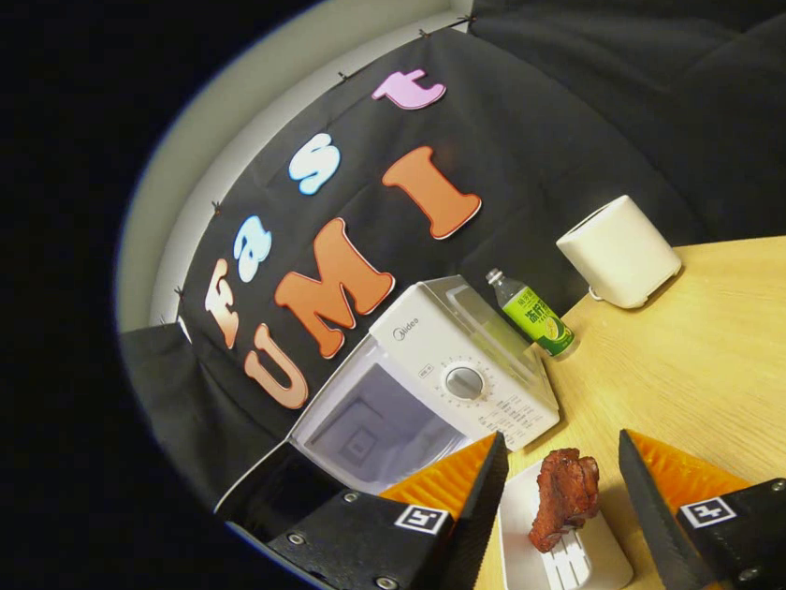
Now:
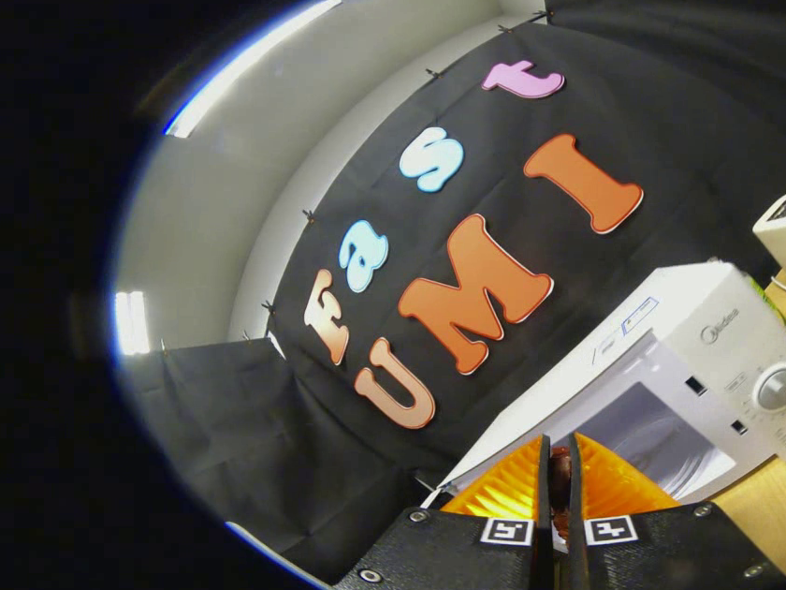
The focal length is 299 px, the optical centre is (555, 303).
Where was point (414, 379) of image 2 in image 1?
[289, 362]
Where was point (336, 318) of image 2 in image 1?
[229, 305]
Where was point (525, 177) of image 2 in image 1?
[383, 185]
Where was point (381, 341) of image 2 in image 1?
[262, 327]
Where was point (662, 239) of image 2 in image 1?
[494, 245]
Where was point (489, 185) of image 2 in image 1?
[354, 191]
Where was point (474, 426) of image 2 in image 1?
hidden
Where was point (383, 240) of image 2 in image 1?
[268, 235]
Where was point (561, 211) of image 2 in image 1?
[408, 217]
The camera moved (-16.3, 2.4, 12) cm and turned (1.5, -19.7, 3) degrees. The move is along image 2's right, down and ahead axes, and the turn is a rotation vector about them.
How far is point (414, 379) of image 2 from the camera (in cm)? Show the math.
In image 1: (289, 362)
Lens distortion: too large to triangulate
Estimated depth ≈ 80.8 cm
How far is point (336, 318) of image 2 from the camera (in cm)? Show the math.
In image 1: (229, 305)
Lens distortion: too large to triangulate
Estimated depth ≈ 84.4 cm
